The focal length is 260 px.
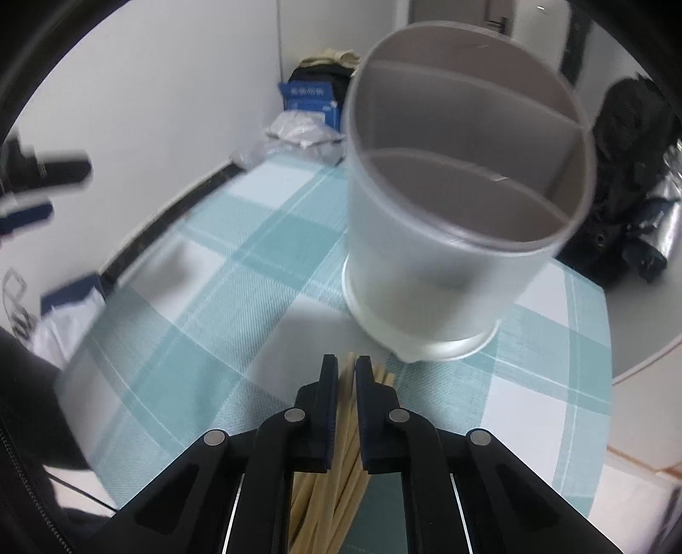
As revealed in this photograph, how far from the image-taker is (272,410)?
0.133 metres

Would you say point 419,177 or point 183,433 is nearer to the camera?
point 419,177

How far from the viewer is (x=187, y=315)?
0.536 ft

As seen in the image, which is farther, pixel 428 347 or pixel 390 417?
pixel 428 347

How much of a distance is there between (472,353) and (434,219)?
4.32 inches

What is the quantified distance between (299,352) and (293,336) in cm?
1.1

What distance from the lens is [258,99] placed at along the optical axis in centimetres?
86.8

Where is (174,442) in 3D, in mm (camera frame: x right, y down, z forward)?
(-104, 88, 114)

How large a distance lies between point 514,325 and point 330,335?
13.5cm

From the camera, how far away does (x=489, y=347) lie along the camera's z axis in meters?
0.158

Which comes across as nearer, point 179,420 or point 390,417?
point 390,417

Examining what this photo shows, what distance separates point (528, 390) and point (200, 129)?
1144mm

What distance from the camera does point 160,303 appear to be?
167mm

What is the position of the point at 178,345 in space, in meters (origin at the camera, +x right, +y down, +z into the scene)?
(-0.115, 0.034, 0.150)

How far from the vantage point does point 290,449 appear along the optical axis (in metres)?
0.066

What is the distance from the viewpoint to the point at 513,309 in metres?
0.176

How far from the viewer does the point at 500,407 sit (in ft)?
0.439
